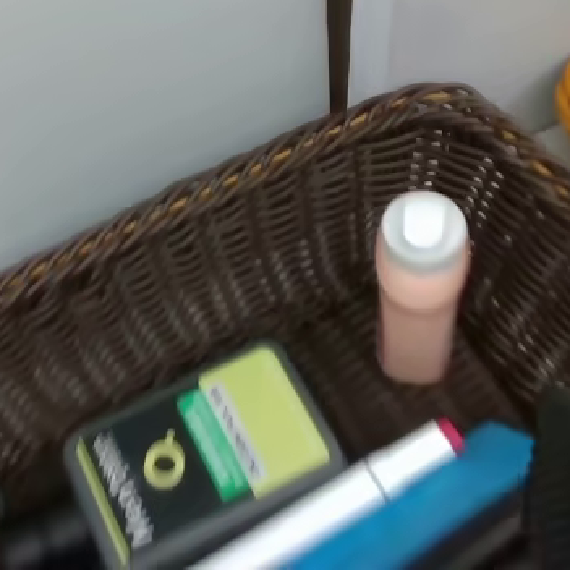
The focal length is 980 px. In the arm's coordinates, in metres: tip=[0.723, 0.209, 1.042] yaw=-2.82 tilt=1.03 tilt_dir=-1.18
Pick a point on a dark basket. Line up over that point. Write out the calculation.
Dark basket: at (256, 246)
Where the gripper would land: below the picture
Error right in the picture ≈ -0.002 m
Error up in the picture ≈ 0.172 m
Picture right, in the arm's axes = (cos(yaw), sin(yaw)) = (cos(-2.82), sin(-2.82)) = (-0.949, -0.316)
Picture up, in the arm's axes = (-sin(yaw), cos(yaw)) = (0.316, -0.949)
Move = error right × picture right + error up × picture up = -0.002 × (-0.949, -0.316) + 0.172 × (0.316, -0.949) = (0.056, -0.163) m
Goal = tip + move = (0.723, 0.209) + (0.056, -0.163) = (0.779, 0.046) m
Distance to move = √(0.056² + (-0.163)²) = 0.172 m
Lined up to begin with (within 0.02 m)? 0.172 ≥ 0.02, so no
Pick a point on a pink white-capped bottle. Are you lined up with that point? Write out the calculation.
Pink white-capped bottle: at (421, 255)
Where the gripper would land: below the picture
Error right in the picture ≈ 0.056 m
Error up in the picture ≈ 0.130 m
Picture right, in the arm's axes = (cos(yaw), sin(yaw)) = (cos(-2.82), sin(-2.82)) = (-0.949, -0.316)
Picture up, in the arm's axes = (-sin(yaw), cos(yaw)) = (0.316, -0.949)
Move = error right × picture right + error up × picture up = 0.056 × (-0.949, -0.316) + 0.130 × (0.316, -0.949) = (-0.012, -0.141) m
Goal = tip + move = (0.723, 0.209) + (-0.012, -0.141) = (0.711, 0.068) m
Distance to move = √((-0.012)² + (-0.141)²) = 0.142 m
Lined up (within 0.02 m)? 0.142 ≥ 0.02, so no
